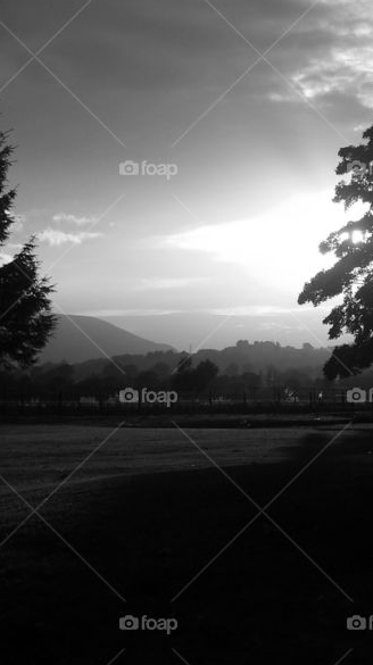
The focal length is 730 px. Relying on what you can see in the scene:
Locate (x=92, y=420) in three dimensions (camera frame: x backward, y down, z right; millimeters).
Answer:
(-36305, 4353, -4650)

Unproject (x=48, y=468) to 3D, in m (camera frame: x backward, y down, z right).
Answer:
(-13.75, 2.56, -2.59)

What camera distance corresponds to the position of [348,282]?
24.8 meters

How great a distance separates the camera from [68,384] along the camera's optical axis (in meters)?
77.3

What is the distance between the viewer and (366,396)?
1647 centimetres

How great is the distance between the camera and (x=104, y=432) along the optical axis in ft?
80.3

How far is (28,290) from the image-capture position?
30.1 metres

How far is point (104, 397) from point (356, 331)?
33.1 meters

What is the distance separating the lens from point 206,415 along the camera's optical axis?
141 feet

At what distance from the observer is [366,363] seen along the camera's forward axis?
2443 cm

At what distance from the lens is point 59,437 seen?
879 inches

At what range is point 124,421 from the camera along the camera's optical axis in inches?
1414

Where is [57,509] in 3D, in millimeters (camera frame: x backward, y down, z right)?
(-9256, 2242, -1628)
